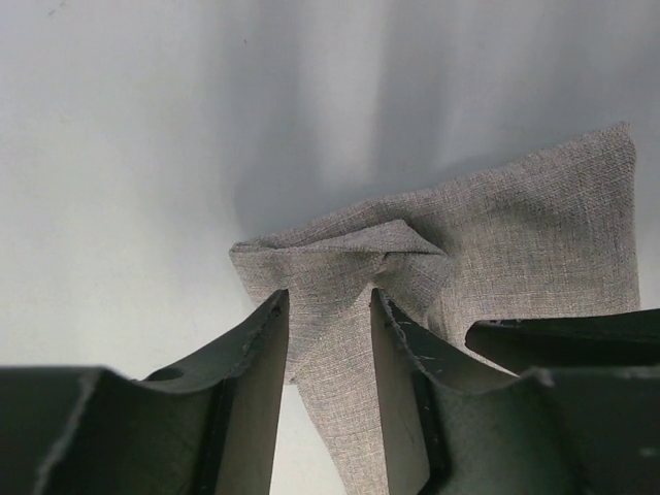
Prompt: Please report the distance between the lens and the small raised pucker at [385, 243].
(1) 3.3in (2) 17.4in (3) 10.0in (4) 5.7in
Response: (4) 5.7in

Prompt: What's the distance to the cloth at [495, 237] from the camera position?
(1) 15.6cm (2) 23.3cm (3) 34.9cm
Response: (1) 15.6cm

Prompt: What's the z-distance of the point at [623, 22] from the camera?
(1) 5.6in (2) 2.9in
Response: (1) 5.6in

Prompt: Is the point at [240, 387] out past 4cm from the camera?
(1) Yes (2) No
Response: (1) Yes

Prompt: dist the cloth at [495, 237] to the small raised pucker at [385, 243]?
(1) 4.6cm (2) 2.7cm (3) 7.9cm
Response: (1) 4.6cm

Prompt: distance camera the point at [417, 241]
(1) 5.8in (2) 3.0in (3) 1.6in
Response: (1) 5.8in

